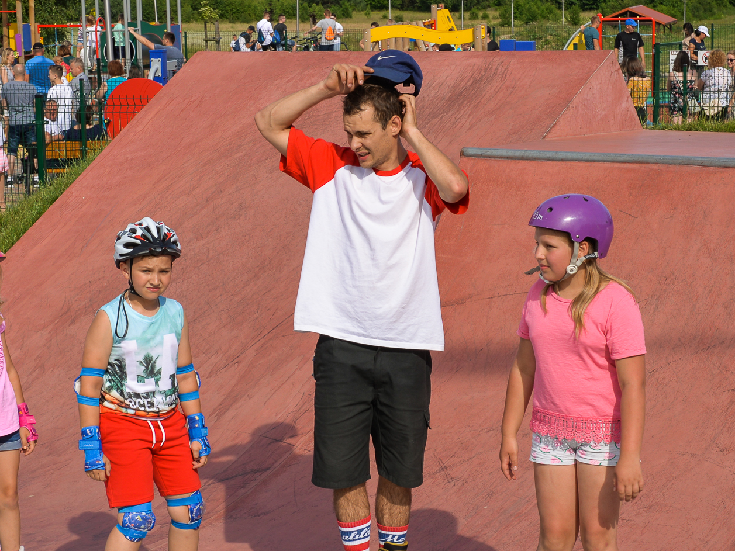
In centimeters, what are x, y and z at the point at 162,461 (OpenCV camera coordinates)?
(-72, 66, 403)

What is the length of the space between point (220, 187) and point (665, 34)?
56273 mm

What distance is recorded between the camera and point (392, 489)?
404 centimetres

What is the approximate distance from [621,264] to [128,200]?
4.44 metres

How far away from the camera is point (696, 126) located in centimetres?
1423

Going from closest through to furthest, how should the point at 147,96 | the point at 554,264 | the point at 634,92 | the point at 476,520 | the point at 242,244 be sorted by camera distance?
the point at 554,264
the point at 476,520
the point at 242,244
the point at 147,96
the point at 634,92

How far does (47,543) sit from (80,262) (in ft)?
11.3

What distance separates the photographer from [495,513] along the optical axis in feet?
16.4

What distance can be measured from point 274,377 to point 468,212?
4.75ft

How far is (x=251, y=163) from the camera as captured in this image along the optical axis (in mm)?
8528

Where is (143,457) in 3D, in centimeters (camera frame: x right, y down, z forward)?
(-78, 63, 398)

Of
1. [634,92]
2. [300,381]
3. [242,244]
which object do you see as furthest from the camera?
[634,92]

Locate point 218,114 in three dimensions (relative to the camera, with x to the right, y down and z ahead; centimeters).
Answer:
(-122, -132, 962)

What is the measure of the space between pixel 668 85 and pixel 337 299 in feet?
60.5

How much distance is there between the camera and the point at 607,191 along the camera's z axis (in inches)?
242

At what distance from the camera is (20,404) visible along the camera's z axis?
4389 millimetres

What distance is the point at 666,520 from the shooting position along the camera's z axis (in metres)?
4.67

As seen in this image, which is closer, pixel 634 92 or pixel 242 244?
pixel 242 244

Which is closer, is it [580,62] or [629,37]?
[580,62]

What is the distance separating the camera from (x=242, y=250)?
25.1 feet

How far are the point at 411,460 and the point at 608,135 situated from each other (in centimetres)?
497

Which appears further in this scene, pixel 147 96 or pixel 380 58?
pixel 147 96

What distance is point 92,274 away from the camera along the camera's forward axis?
26.9 ft
